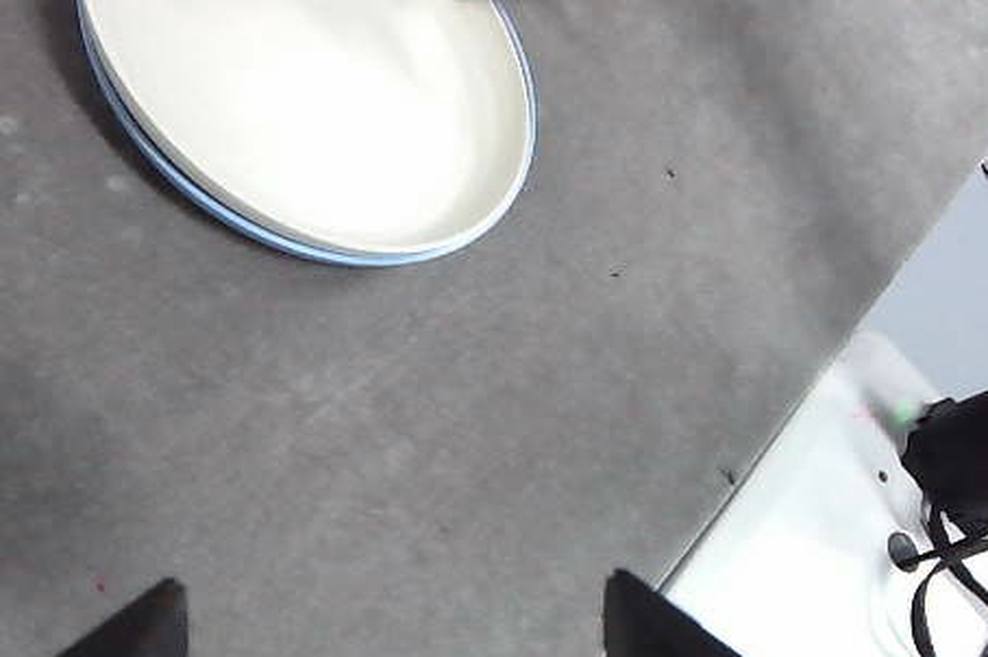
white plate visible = yes
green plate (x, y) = can't see any green plate
